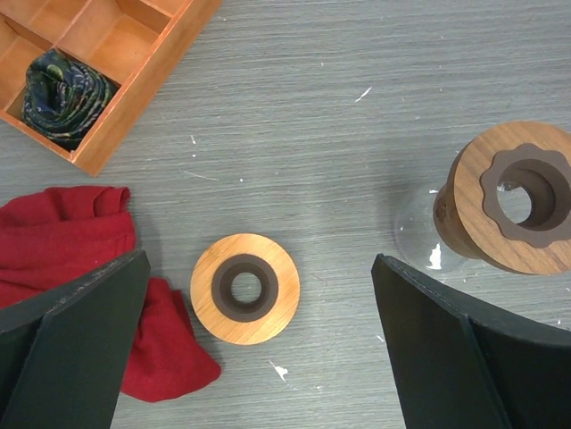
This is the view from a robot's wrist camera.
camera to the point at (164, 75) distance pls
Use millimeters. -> ~403 mm.
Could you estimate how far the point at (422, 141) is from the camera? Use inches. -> ~16.1 in.
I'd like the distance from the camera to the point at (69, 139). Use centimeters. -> ~34.7 cm.
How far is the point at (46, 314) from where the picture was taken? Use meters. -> ~0.081 m.
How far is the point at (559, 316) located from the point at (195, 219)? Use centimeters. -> ~36.5 cm.
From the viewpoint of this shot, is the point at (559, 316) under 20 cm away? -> No.
